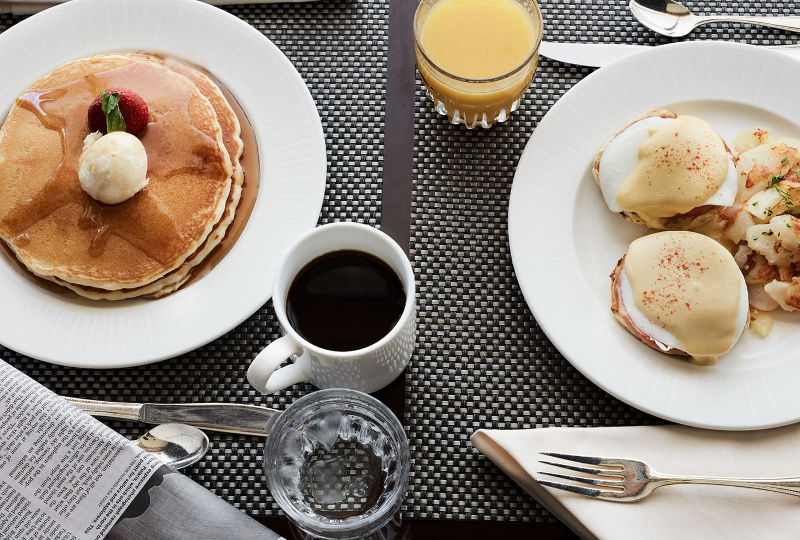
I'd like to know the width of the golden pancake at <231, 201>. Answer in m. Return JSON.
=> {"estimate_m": 0.152}
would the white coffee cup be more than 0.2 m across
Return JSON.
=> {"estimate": false}
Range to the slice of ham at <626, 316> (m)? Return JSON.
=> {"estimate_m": 0.661}
